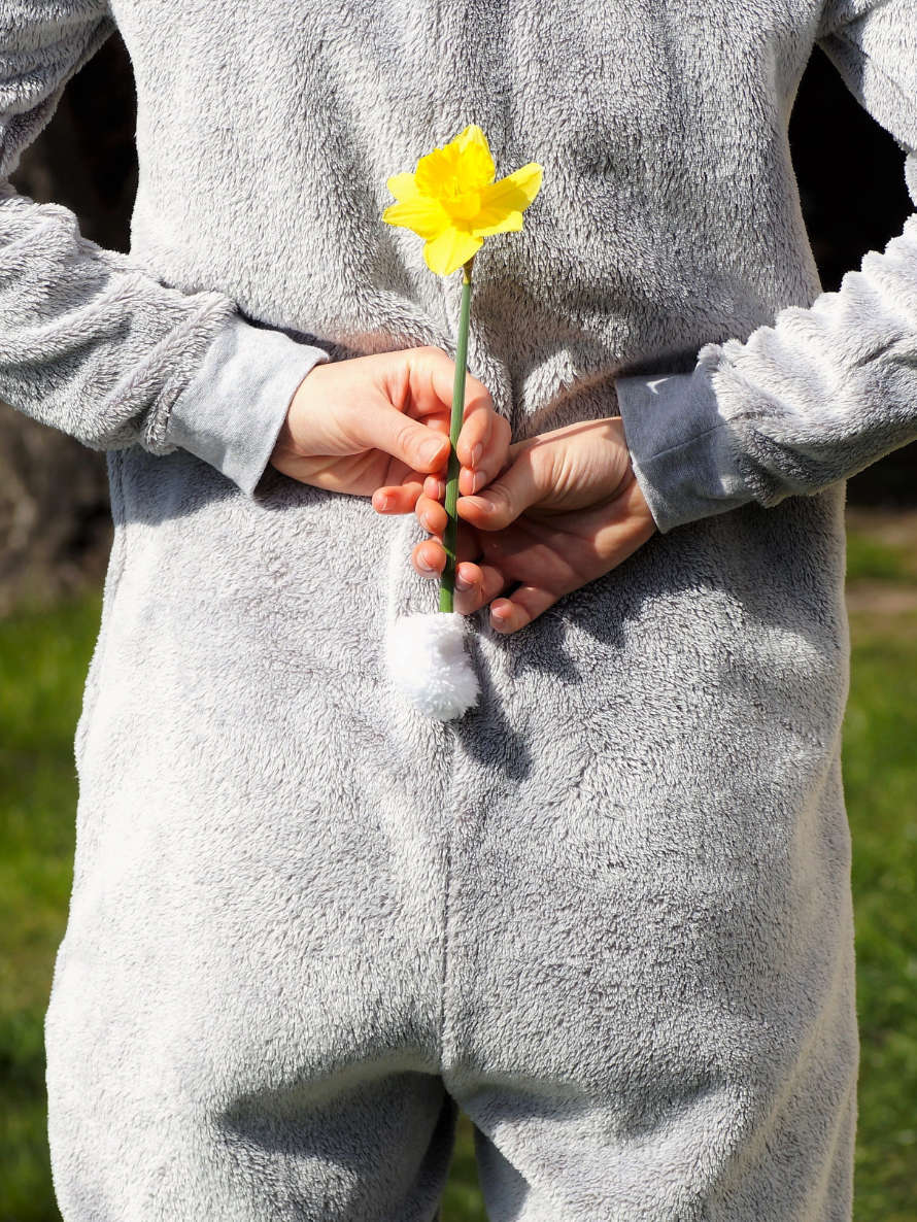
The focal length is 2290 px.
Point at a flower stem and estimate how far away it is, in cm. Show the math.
Position in the image: (453, 455)
Edges: (444, 610), (473, 256)
Size in the image = √((473 - 444)² + (610 - 256)²) = 355 px
Actual size ≈ 19.4 cm
Distance = focal length × actual size / size in the image = 2290 × 19.4 / 355 = 125.1 cm
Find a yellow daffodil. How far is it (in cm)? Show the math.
Position in the image: (460, 199)
Edges: (388, 224), (536, 162)
Size in the image = √((536 - 388)² + (224 - 162)²) = 160 px
Actual size ≈ 8.1 cm
Distance = focal length × actual size / size in the image = 2290 × 8.1 / 160 = 115.9 cm
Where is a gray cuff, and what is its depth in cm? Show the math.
Position in the image: (241, 399)
Edges: (208, 462), (276, 331)
Size in the image = √((276 - 208)² + (462 - 331)²) = 148 px
Actual size ≈ 8.4 cm
Distance = focal length × actual size / size in the image = 2290 × 8.4 / 148 = 130.0 cm
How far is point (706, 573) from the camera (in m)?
1.316
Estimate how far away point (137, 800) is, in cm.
131.4
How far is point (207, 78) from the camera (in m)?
1.268
